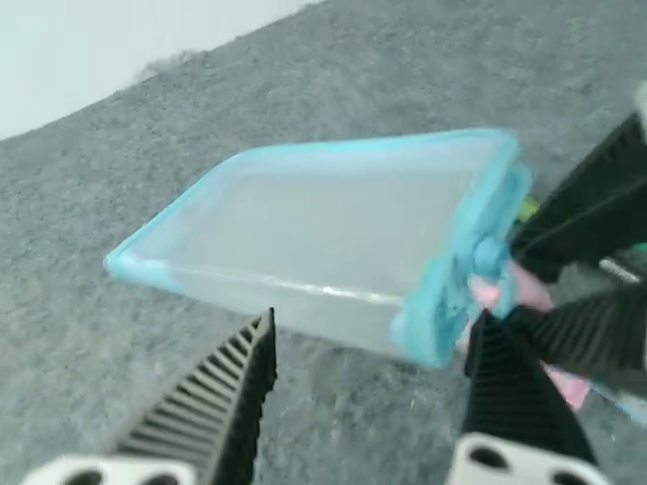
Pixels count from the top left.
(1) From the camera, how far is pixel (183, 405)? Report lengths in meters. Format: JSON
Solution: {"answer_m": 0.088}
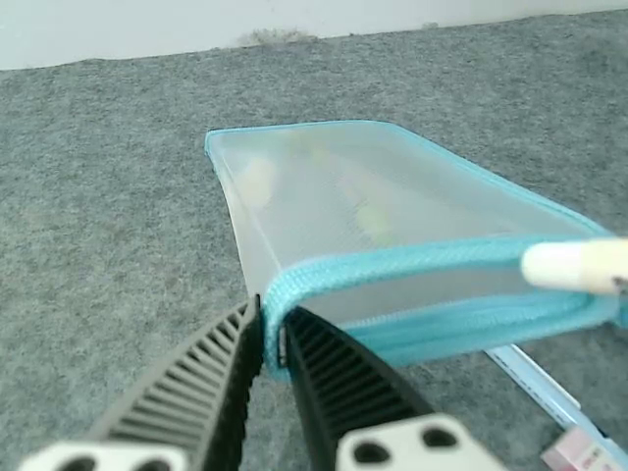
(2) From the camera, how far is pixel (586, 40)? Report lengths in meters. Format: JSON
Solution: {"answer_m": 0.412}
